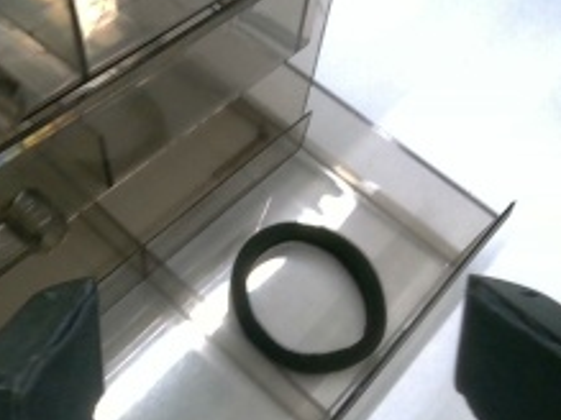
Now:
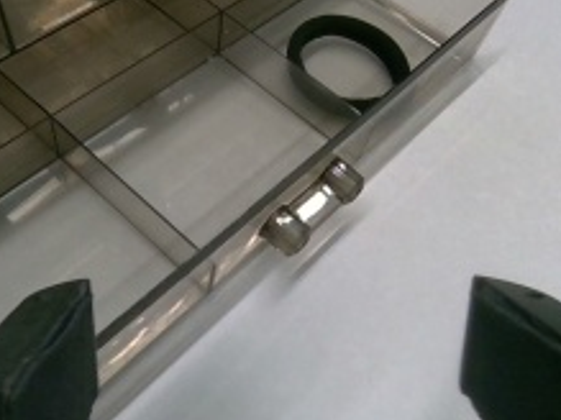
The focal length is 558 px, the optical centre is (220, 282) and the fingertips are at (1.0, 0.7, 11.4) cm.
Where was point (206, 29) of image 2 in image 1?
[133, 262]
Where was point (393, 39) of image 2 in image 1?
[366, 256]
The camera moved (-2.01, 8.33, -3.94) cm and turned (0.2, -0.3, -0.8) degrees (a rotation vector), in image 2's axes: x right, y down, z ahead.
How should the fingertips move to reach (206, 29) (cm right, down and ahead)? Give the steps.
Same point in image 1: (133, 262)
Lens distortion: small
Without the rotation = (133, 262) rotated by (-0.2, 0.3, 0.8) degrees = (136, 263)
Parallax in y = 263 - 29 = 234 px
Pixels from centre = 263 - 282 = -19 px
Depth = (focal length * move down - pixels from centre * move ahead) / parallax = (558 * 8.33 - (-19) * (-3.94)) / 234 = (4648.14 - 74.86) / 234 = 4573.28 / 234 = 19.5 cm
Right of the camera = (x - centre x) * depth / focal length = (206 - 220) * 19.5 / 558 = -0.5 cm
Down from the camera = (y - centre y) * depth / focal length = (29 - 282) * 19.5 / 558 = -8.8 cm
Offset = (right, down, depth) - fingertips = (-0.5, -8.8, 19.5) - (1.0, 0.7, 11.4) = (-1.5, -9.5, 8.1) cm
Is that point where the fingertips would close? no
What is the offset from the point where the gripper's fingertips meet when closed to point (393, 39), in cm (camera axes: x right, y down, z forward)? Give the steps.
Same point in image 1: (366, 256)
Lens distortion: small
Without the rotation = (366, 256) rotated by (-0.2, 0.3, 0.8) degrees = (369, 260)
Parallax in y = 260 - 39 = 221 px
Pixels from centre = 260 - 282 = -22 px
Depth = (focal length * move down - pixels from centre * move ahead) / parallax = (558 * 8.33 - (-22) * (-3.94)) / 221 = (4648.14 - 86.68) / 221 = 4561.46 / 221 = 20.6 cm
Right of the camera = (x - centre x) * depth / focal length = (393 - 220) * 20.6 / 558 = 6.4 cm
Down from the camera = (y - centre y) * depth / focal length = (39 - 282) * 20.6 / 558 = -9.0 cm
Offset = (right, down, depth) - fingertips = (6.4, -9.0, 20.6) - (1.0, 0.7, 11.4) = (5.4, -9.7, 9.2) cm
Is that point where the fingertips would close? no
